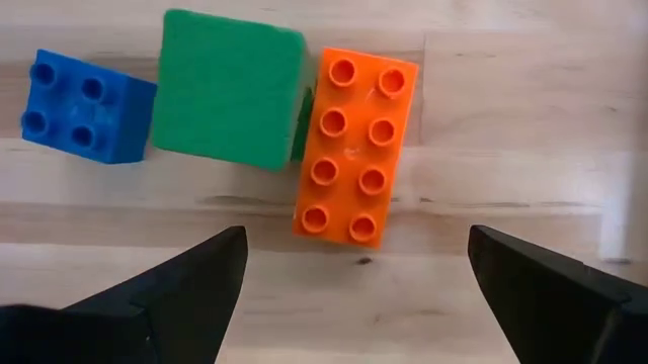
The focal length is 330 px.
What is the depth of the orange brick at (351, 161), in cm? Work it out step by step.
Actual span ≈ 6.1 cm
Opposite edges: (337, 240), (370, 55)
Apparent span = √((370 - 337)² + (240 - 55)²) = 188 px
Depth = focal length × actual span / apparent span = 330 × 6.1 / 188 = 10.7 cm
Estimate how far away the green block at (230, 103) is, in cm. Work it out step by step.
Actual span ≈ 3.0 cm
Opposite edges: (220, 159), (245, 21)
Apparent span = √((245 - 220)² + (159 - 21)²) = 140 px
Depth = focal length × actual span / apparent span = 330 × 3.0 / 140 = 7.1 cm
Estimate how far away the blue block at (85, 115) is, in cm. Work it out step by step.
Actual span ≈ 3.1 cm
Opposite edges: (74, 153), (100, 67)
Apparent span = √((100 - 74)² + (153 - 67)²) = 90 px
Depth = focal length × actual span / apparent span = 330 × 3.1 / 90 = 11.4 cm
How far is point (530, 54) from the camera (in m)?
0.126
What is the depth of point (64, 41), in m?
0.127
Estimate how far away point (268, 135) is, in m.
0.072
